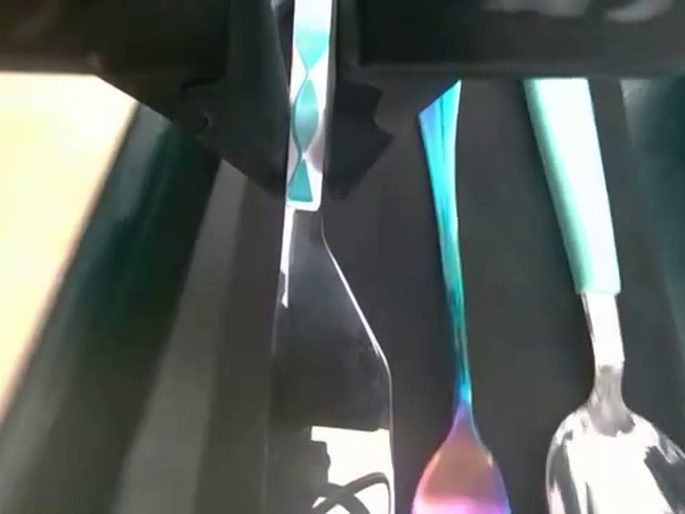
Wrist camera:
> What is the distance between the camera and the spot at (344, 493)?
Approximately 101 mm.
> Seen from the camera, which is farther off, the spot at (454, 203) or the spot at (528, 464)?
The spot at (454, 203).
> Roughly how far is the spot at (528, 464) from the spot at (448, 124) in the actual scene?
Approximately 96 mm.
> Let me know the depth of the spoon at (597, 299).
Approximately 117 mm.
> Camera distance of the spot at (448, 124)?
Approximately 141 mm.
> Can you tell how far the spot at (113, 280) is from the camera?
Approximately 121 mm.
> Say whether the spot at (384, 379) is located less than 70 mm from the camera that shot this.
No.
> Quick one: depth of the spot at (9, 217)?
Approximately 128 mm.
